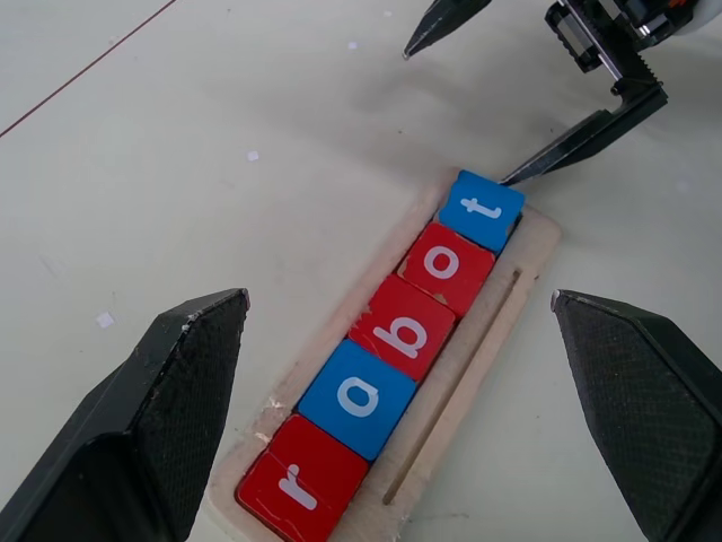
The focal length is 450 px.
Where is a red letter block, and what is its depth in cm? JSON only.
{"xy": [447, 265], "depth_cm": 17.5}
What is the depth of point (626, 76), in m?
0.182
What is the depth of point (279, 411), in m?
0.149
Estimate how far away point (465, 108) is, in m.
0.218
